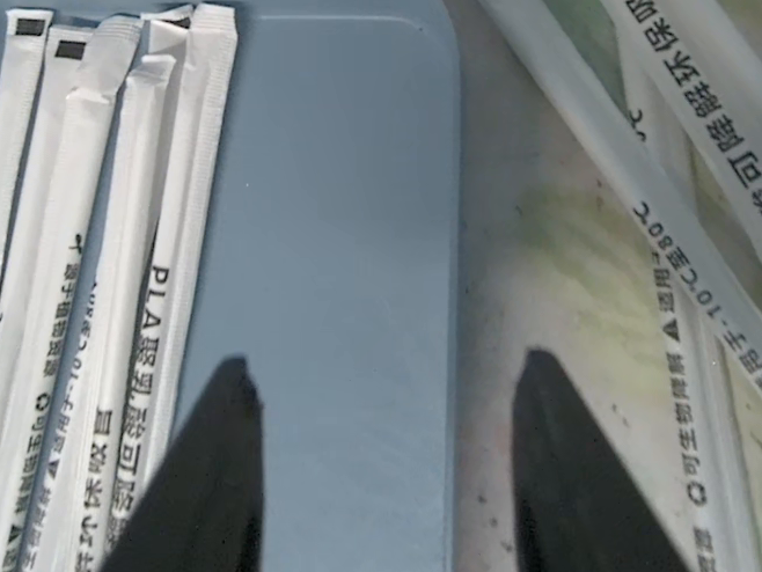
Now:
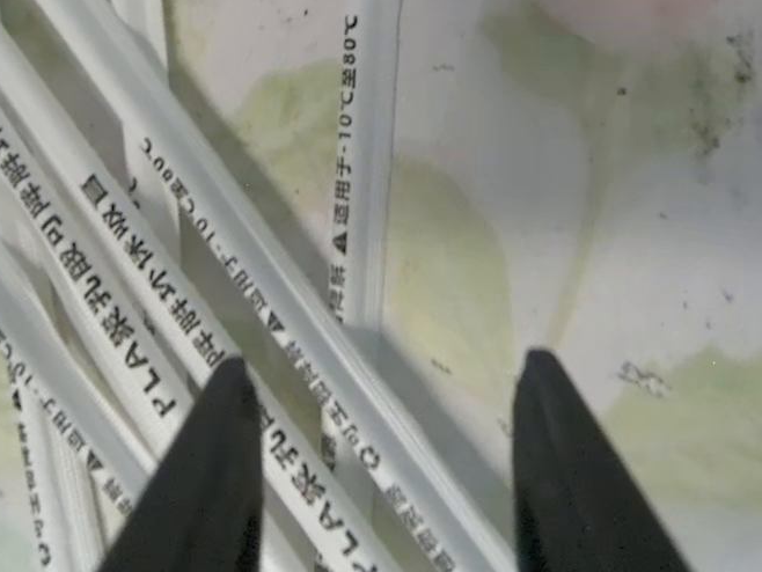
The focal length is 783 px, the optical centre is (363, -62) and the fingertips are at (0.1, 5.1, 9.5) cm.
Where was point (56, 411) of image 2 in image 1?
[745, 349]
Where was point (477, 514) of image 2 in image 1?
out of view
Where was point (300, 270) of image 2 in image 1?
out of view
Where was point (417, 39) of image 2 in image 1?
out of view
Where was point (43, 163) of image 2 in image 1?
[738, 98]
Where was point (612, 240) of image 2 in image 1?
out of view
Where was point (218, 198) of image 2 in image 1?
out of view
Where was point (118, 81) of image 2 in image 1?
out of view
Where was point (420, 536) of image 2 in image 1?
out of view
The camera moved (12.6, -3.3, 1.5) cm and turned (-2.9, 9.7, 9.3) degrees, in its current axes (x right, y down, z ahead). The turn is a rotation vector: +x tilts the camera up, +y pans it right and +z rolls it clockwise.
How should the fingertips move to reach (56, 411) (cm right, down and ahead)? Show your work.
Same point in image 1: (745, 349)
Lens distortion: small
With the camera's turn undone = (745, 349) rotated by (2.9, -9.7, -9.3) degrees = (638, 224)
Disparity in x = 638 - 56 = 582 px
Pixels from centre = 638 - 363 = 275 px
Depth = (focal length * move right - pixels from centre * move ahead) / disparity = (783 * 12.6 - 275 * 1.5) / 582 = (9865.8 - 412.5) / 582 = 9453.3 / 582 = 16.2 cm
Right of the camera: about -6.4 cm
Down from the camera: about 9.1 cm
Offset = (right, down, depth) - fingertips = (-6.4, 9.1, 16.2) - (0.1, 5.1, 9.5) = (-6.5, 4.0, 6.7) cm
Between the fingers? no
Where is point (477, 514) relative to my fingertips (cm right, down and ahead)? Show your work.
Same point in image 1: out of view, so can't triangulate
Depth by eye: about 14.9 cm
Right of the camera: about 2.2 cm
Down from the camera: about 10.2 cm
Offset = (right, down, depth) - fingertips = (2.2, 10.2, 14.9) - (0.1, 5.1, 9.5) = (2.1, 5.1, 5.4) cm
Between the fingers? no
